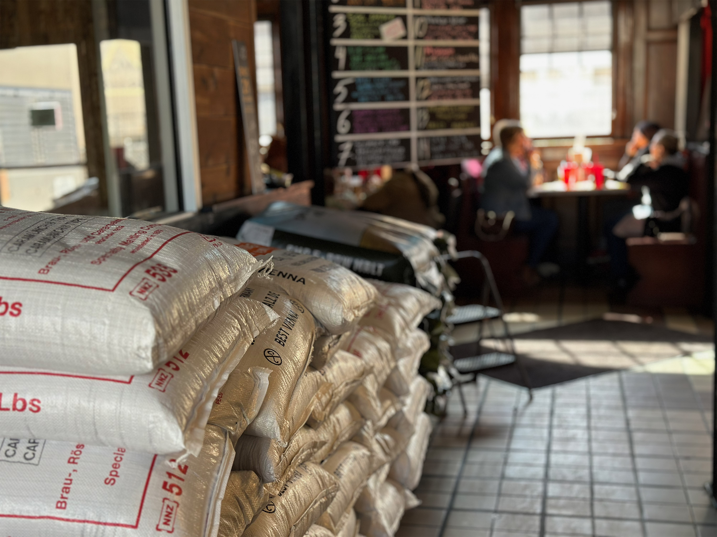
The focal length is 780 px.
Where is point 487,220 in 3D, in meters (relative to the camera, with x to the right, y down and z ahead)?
(1.14, -0.43, 6.87)

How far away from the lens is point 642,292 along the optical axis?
6.27 metres

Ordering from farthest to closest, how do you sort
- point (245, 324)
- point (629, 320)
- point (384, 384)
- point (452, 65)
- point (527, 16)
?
1. point (527, 16)
2. point (629, 320)
3. point (452, 65)
4. point (384, 384)
5. point (245, 324)

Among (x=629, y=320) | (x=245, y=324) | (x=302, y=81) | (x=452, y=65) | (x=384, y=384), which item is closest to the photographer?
(x=245, y=324)

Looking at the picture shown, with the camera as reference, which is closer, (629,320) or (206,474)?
(206,474)

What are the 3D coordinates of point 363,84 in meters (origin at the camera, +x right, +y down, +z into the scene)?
(0.03, -1.02, 4.32)

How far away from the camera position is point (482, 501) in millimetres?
3059

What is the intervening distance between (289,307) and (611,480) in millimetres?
1963

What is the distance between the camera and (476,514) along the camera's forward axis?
9.70 ft

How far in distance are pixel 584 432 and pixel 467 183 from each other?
11.3ft

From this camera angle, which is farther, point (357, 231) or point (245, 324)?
point (357, 231)

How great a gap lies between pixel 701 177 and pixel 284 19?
382cm

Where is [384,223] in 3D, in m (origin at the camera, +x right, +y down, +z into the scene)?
(0.11, -0.19, 3.33)

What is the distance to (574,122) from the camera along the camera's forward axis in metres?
8.89

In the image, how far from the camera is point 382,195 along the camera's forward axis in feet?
19.5

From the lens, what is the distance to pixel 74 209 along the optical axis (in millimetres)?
3865

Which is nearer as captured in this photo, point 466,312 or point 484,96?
point 466,312

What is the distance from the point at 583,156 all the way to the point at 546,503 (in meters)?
5.01

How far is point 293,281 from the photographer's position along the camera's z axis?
2.01 meters

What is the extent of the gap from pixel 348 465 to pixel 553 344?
338cm

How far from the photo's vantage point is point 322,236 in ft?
9.88

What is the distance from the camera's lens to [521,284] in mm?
6730

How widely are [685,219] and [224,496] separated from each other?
233 inches
